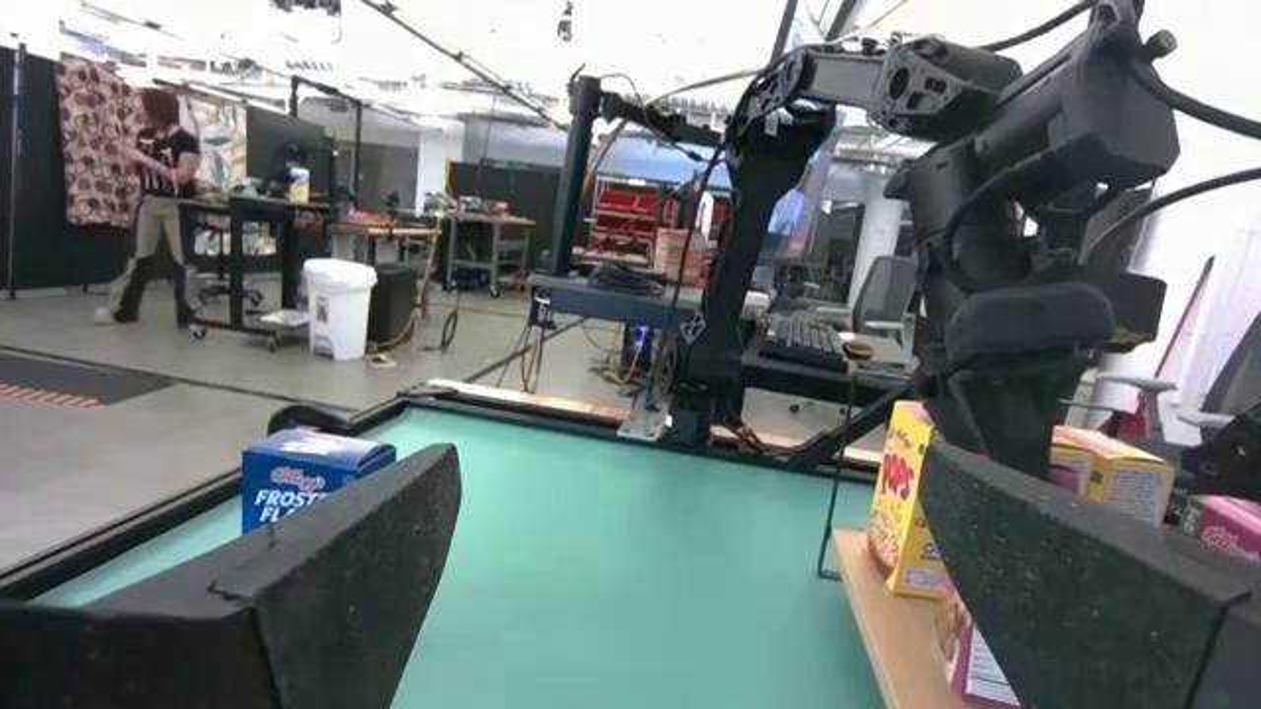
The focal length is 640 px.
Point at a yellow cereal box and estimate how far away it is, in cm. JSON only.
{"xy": [899, 540], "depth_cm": 44.4}
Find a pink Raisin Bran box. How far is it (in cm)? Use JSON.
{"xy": [1218, 518], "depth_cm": 31.7}
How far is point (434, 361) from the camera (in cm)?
491.5
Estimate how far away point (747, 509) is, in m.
0.669
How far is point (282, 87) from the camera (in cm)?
564.1
